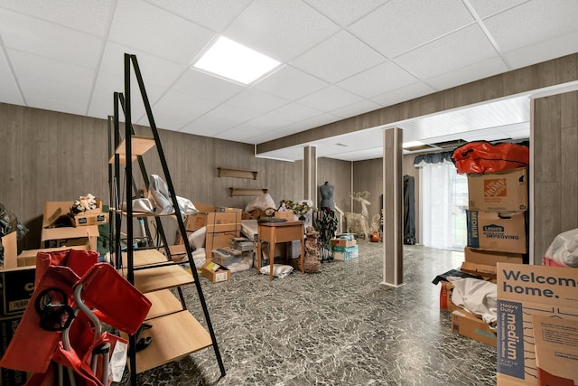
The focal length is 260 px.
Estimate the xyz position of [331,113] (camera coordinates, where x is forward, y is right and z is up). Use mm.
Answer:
(3734, 623, 1154)

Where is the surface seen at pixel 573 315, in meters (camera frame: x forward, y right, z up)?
(1.27, 1.40, -0.60)

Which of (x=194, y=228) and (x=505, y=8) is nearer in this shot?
(x=505, y=8)

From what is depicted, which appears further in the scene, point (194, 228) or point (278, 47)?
point (194, 228)

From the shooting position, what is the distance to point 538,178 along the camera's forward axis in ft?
7.25

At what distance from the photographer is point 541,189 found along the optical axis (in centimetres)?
219

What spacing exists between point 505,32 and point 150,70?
2972mm

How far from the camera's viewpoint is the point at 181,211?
1.64 meters

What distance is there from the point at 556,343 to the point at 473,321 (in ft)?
3.54

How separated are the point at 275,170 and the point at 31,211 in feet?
14.3

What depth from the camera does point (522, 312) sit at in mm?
1369

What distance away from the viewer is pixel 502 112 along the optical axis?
2.95 metres

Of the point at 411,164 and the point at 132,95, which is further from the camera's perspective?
the point at 411,164

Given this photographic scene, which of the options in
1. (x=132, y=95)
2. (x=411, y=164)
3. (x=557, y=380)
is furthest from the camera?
(x=411, y=164)

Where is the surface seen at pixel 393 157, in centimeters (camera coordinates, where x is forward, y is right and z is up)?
(343, 139, 47)

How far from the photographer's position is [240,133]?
492 centimetres

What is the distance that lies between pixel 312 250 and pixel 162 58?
9.95ft

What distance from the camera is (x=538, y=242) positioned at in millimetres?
2193

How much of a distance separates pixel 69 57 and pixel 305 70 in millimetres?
2093

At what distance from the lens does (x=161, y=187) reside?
5.39ft

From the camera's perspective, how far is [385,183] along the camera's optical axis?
3.50 m

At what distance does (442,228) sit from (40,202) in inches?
296

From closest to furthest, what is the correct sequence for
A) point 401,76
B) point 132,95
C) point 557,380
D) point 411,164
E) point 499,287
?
1. point 557,380
2. point 499,287
3. point 401,76
4. point 132,95
5. point 411,164
